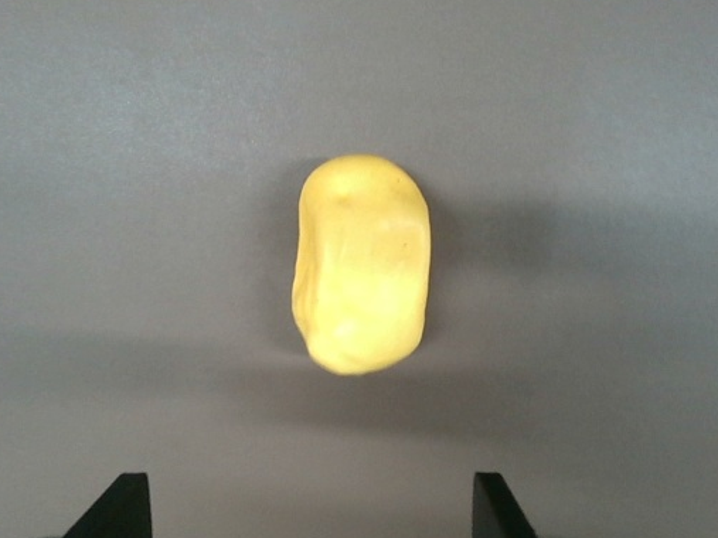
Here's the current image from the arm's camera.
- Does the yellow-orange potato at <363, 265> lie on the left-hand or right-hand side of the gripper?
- Right.
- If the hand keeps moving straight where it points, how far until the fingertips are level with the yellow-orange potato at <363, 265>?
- 2.7 cm.
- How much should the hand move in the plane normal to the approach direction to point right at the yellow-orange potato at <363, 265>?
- 1.6 cm right; 7.2 cm up.
